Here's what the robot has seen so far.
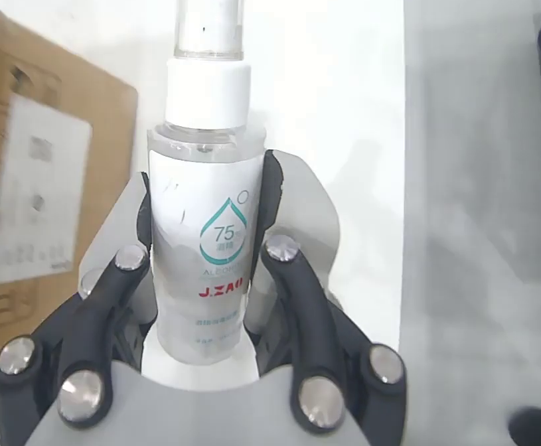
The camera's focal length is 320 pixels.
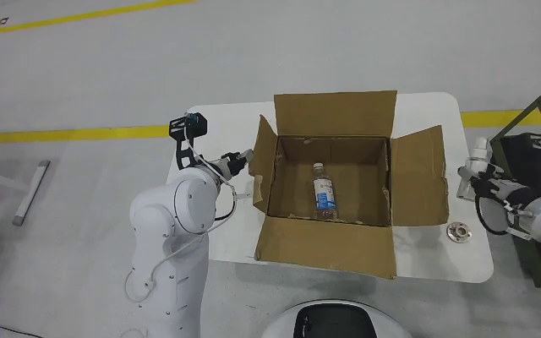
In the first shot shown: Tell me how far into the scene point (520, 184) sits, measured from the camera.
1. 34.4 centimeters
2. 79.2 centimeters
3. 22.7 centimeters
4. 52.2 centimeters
2
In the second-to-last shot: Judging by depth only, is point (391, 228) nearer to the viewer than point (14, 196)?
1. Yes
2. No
2
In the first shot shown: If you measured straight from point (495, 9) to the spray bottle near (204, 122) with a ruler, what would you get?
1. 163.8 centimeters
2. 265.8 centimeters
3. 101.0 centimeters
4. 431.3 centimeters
3
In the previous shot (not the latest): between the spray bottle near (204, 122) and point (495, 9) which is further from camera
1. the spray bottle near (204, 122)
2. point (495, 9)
2
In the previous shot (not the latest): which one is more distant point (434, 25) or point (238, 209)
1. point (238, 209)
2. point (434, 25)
2
